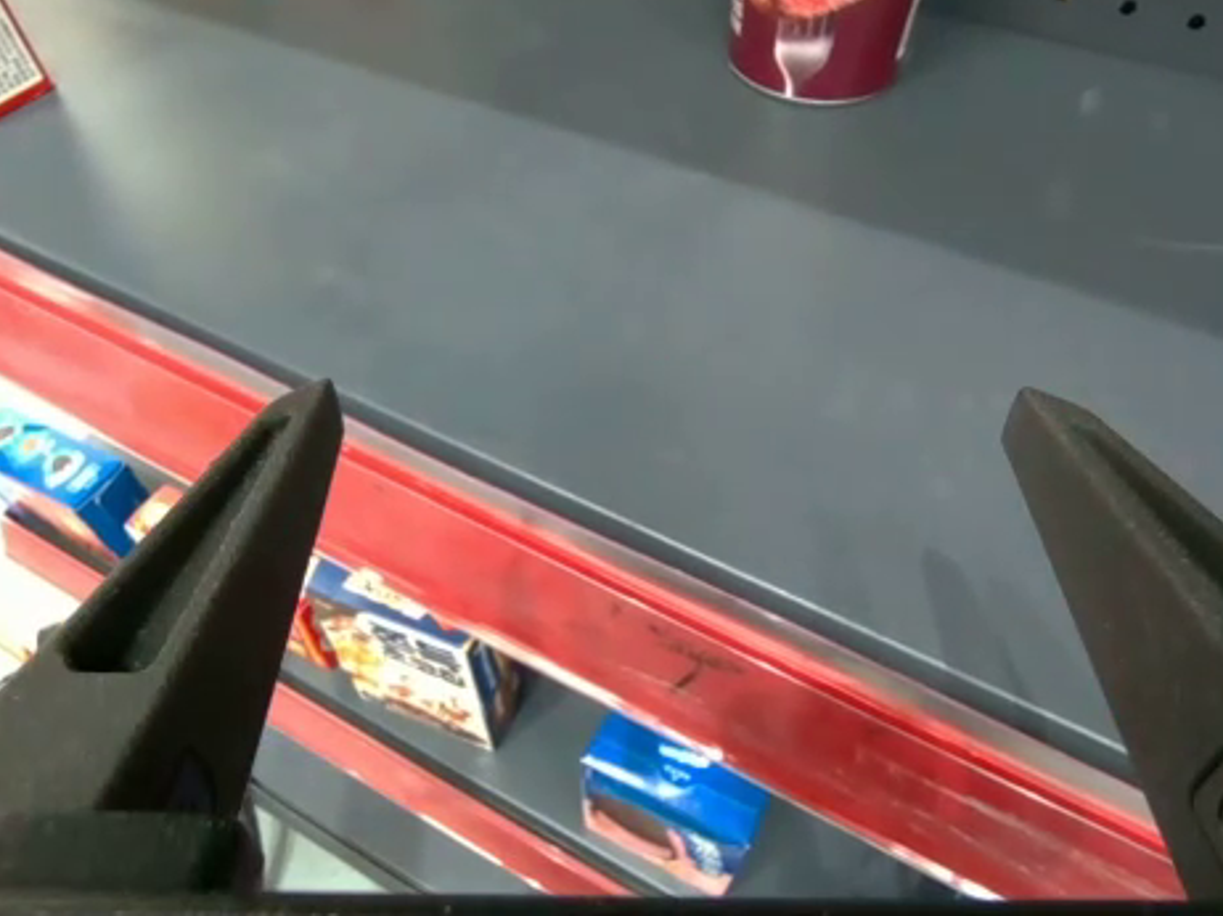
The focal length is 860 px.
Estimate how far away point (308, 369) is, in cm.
26.0
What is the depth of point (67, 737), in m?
0.068
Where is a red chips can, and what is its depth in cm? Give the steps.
Position in the image: (824, 14)
Edge pixels: (731, 33), (909, 33)
Size in pixels = 909 - 731 = 178 px
Actual size ≈ 7.0 cm
Distance from the camera = focal length × actual size / size in pixels = 860 × 7.0 / 178 = 33.8 cm
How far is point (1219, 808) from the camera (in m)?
0.079
